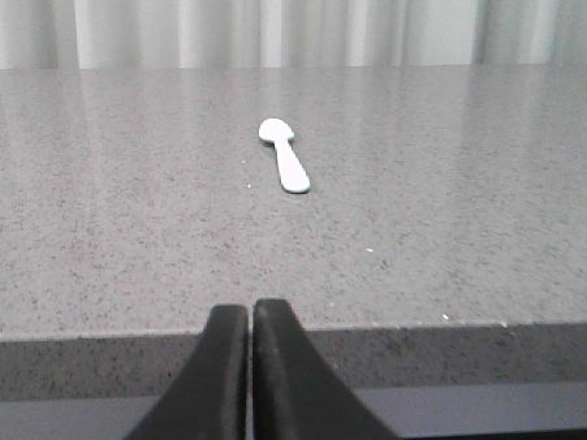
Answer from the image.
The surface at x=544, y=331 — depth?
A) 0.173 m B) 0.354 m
B)
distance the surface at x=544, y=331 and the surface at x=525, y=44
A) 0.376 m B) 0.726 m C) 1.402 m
B)
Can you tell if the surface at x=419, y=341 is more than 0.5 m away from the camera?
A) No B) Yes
A)
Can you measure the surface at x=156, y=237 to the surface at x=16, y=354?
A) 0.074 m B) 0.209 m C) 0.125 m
C)
